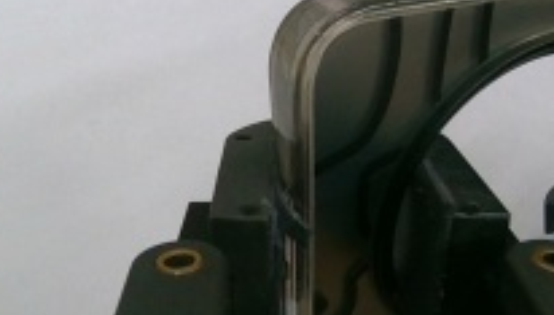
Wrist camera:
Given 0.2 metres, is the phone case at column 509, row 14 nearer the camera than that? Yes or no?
yes
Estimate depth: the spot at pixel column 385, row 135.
0.084 metres
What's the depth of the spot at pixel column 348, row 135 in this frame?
0.082 metres
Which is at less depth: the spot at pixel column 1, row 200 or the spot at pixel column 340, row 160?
the spot at pixel column 340, row 160
